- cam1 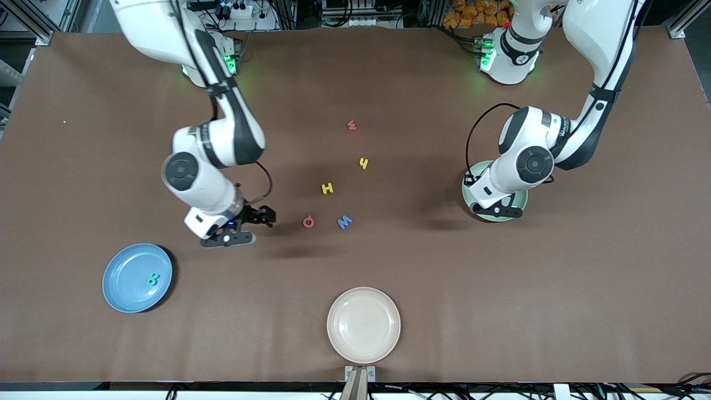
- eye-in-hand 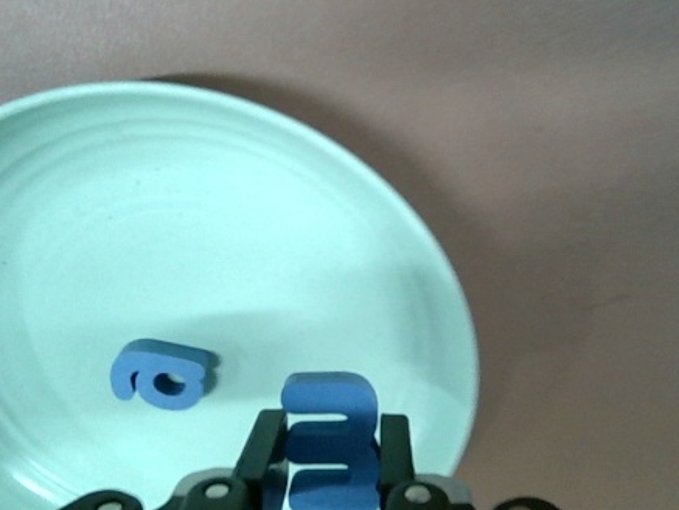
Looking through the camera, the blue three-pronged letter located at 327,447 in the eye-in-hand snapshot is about 15 cm away.
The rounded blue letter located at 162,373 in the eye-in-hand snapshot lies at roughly 22 cm from the camera.
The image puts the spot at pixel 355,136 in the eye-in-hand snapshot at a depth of 19 cm.
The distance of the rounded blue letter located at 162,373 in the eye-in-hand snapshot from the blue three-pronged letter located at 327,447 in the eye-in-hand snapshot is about 9 cm.
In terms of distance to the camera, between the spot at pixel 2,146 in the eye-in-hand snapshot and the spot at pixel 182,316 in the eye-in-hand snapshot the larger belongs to the spot at pixel 182,316 in the eye-in-hand snapshot.
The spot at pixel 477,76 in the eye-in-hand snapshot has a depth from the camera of 18 cm.
